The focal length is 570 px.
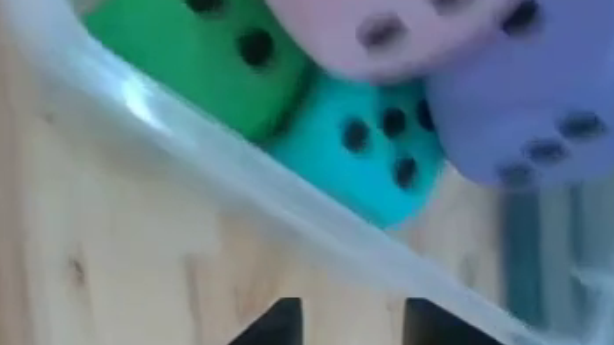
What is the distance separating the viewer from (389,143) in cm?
26.3

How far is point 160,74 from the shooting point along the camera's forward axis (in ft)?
0.69

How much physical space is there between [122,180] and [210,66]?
9.3 cm

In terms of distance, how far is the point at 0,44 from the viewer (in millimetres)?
256

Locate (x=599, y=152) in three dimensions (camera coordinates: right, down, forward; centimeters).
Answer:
(12.3, -0.8, 24.4)

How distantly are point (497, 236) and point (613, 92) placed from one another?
22.5 centimetres

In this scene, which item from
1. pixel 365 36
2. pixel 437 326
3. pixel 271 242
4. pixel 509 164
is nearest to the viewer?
pixel 437 326

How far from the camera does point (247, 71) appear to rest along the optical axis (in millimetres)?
226

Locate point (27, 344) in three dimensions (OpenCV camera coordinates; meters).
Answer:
(-0.127, 0.078, 0.250)

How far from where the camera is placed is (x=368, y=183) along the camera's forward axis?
0.26m

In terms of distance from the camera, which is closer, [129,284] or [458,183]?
[129,284]

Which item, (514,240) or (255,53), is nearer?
(255,53)

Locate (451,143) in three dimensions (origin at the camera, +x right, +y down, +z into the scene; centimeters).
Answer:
(6.1, -1.2, 24.4)

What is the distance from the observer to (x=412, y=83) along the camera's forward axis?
10.66 inches

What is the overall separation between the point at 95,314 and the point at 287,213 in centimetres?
15.8

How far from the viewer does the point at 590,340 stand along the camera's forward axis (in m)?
0.23

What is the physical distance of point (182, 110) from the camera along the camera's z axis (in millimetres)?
141

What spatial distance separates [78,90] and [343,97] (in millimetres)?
140

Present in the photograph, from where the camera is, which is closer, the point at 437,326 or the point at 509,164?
the point at 437,326

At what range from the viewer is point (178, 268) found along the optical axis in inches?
11.49

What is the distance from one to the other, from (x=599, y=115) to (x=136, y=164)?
207 millimetres

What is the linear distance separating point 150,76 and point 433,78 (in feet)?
0.37

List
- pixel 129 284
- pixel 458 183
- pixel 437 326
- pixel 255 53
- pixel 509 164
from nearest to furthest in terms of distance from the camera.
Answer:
pixel 437 326 < pixel 255 53 < pixel 509 164 < pixel 129 284 < pixel 458 183
